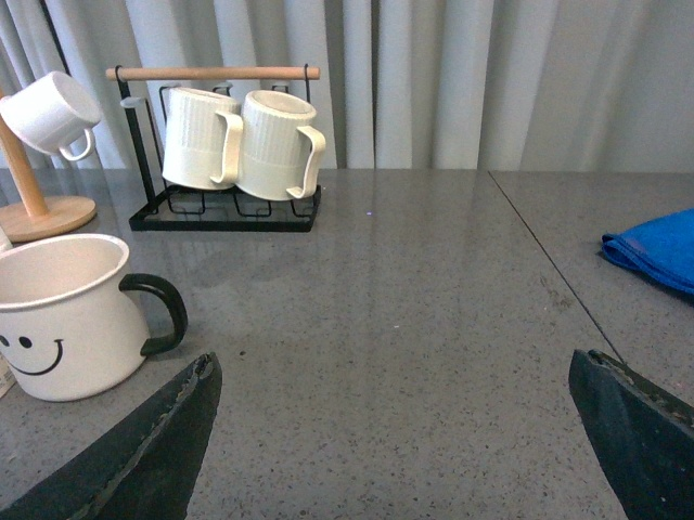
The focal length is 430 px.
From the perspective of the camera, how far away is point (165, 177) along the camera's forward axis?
0.478 metres

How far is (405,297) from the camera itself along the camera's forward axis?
1.291 feet

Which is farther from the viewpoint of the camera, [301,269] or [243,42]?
[243,42]

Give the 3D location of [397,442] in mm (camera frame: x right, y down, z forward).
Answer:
(30, 107, 260)

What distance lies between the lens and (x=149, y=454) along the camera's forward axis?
0.070 meters

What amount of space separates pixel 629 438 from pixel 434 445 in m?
0.193

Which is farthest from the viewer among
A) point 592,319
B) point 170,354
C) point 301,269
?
point 301,269

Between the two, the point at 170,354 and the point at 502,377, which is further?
the point at 170,354

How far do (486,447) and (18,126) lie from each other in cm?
54.8

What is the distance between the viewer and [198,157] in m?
0.456

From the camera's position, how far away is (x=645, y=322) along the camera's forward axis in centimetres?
36.0

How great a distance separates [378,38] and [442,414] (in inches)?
22.14

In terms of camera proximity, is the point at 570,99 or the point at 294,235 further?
the point at 570,99

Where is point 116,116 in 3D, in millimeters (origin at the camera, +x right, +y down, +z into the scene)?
(-383, -247, 710)

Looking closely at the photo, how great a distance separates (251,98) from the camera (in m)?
0.433

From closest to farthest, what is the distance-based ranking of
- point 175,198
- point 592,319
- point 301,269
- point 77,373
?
point 77,373, point 592,319, point 301,269, point 175,198

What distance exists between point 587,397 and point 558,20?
2.320ft

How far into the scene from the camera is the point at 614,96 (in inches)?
27.00

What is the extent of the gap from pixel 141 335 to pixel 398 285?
224 millimetres

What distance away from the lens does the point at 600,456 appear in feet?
0.294

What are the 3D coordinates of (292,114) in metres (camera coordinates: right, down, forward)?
(-0.055, -0.150, 0.427)

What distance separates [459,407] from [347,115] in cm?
54.7

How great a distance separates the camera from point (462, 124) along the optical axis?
690 mm
